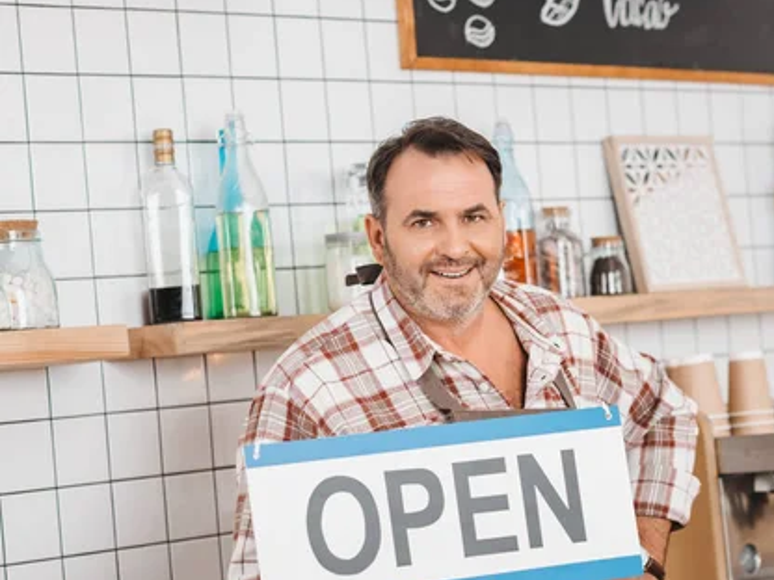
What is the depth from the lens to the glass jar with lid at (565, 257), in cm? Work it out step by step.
Edges: (556, 205), (564, 297)
Actual size across the line of sight ≈ 17.6 cm
Apparent size = √((564 − 556)² + (297 − 205)²) = 92 px
Focal length ≈ 1700 px
Distance from the camera = focal length × actual size ÷ apparent size = 1700 × 17.6 ÷ 92 = 325.2 cm
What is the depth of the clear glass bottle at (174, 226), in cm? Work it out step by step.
Edges: (162, 128), (175, 321)
Actual size across the line of sight ≈ 31.9 cm
Apparent size = √((175 − 162)² + (321 − 128)²) = 193 px
Distance from the camera = focal length × actual size ÷ apparent size = 1700 × 31.9 ÷ 193 = 281.0 cm
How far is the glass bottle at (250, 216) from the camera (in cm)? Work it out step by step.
Edges: (236, 113), (250, 317)
Actual size across the line of sight ≈ 33.9 cm
Apparent size = √((250 − 236)² + (317 − 113)²) = 204 px
Distance from the camera = focal length × actual size ÷ apparent size = 1700 × 33.9 ÷ 204 = 282.5 cm
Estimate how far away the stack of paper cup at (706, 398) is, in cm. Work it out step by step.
Edges: (695, 355), (717, 436)
Actual size across the line of sight ≈ 16.0 cm
Apparent size = √((717 − 695)² + (436 − 355)²) = 84 px
Distance from the camera = focal length × actual size ÷ apparent size = 1700 × 16.0 ÷ 84 = 323.8 cm
